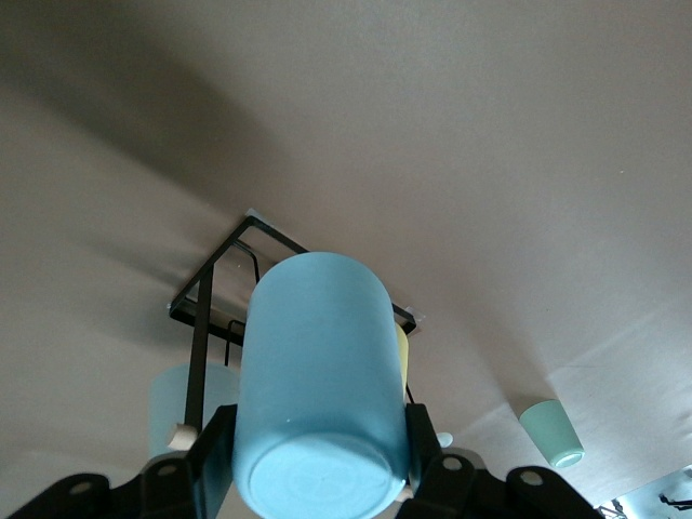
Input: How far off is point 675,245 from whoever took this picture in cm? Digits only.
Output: 50.7
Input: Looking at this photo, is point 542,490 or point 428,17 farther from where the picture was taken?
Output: point 428,17
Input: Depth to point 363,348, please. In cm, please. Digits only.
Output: 15.3
